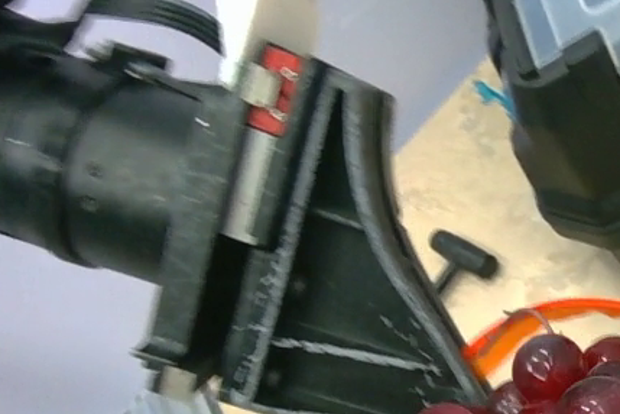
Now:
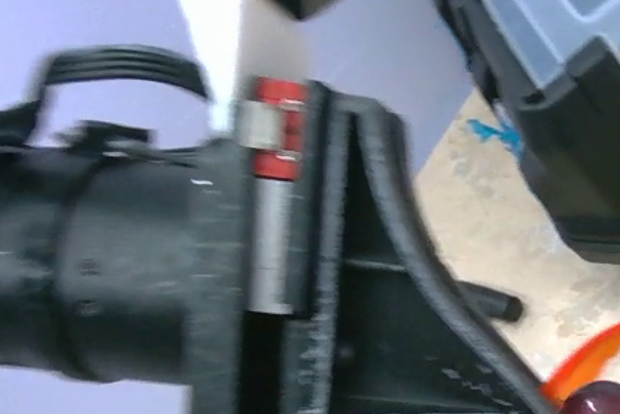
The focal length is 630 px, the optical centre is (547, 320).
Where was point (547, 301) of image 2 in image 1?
[521, 266]
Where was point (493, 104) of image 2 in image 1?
[500, 71]
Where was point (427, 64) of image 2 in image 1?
[453, 15]
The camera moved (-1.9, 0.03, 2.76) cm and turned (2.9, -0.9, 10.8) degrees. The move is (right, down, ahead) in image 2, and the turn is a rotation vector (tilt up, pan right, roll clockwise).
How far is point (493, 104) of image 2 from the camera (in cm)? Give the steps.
In image 1: (500, 71)
Lens distortion: small
Corrected for the turn = (500, 71) rotated by (-2.9, 0.9, -10.8) degrees = (469, 119)
Shift in x = 469 - 493 = -24 px
Pixels from centre = 469 - 547 = -78 px
Depth = (focal length · move right - pixels from centre · move ahead) / shift = (630 · (-1.9) - (-78) · 2.76) / (-24) = (-1197 - (-215.28)) / (-24) = -981.72 / (-24) = 40.9 cm
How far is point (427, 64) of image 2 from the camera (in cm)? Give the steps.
In image 1: (453, 15)
Lens distortion: small
Corrected for the turn = (453, 15) rotated by (-2.9, 0.9, -10.8) degrees = (414, 75)
Shift in x = 414 - 427 = -13 px
Pixels from centre = 414 - 547 = -133 px
Depth = (focal length · move right - pixels from centre · move ahead) / shift = (630 · (-1.9) - (-133) · 2.76) / (-13) = (-1197 - (-367.08)) / (-13) = -829.92 / (-13) = 63.8 cm
